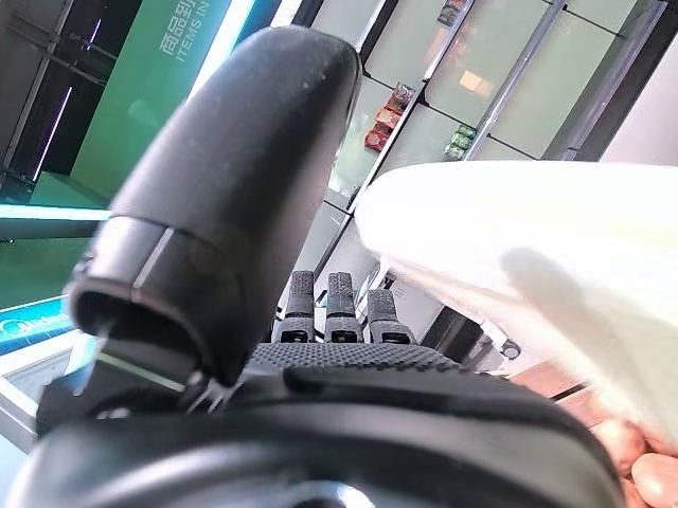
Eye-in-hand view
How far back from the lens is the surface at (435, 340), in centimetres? Roughly 159.3 cm from the viewpoint.
